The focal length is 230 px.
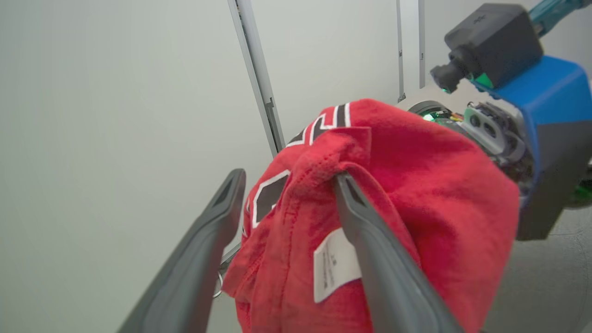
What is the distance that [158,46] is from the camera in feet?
1.75

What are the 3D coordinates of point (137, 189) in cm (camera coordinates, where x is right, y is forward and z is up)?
(-39.4, 55.2, -7.4)

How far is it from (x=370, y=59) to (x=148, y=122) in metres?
1.04

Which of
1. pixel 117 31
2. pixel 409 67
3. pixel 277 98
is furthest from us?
pixel 409 67

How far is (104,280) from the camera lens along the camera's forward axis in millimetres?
528

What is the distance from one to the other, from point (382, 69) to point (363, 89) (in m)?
0.20

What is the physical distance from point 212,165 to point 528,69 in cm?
68.8

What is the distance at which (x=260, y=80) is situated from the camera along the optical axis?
2.474 feet

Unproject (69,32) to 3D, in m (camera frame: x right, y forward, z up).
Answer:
(-0.449, 0.419, 0.253)

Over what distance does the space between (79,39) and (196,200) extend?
0.45 m

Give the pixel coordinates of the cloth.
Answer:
(416, 184)

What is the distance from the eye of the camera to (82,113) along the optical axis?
45.6 centimetres

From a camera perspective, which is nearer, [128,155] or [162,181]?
[128,155]

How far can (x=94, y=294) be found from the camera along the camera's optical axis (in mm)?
516

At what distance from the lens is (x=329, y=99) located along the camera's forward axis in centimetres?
100.2

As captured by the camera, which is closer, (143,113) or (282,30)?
(143,113)

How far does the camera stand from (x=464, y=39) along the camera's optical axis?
105 millimetres

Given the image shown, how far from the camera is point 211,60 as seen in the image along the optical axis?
0.63 metres
